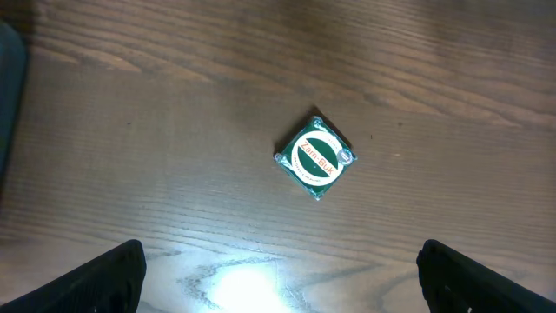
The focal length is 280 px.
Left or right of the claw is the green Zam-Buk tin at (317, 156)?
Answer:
right
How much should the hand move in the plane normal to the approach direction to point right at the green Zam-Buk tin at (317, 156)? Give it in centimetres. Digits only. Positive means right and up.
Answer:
3.8, -5.5
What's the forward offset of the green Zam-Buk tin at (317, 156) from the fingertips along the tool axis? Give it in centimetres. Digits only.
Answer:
19.0
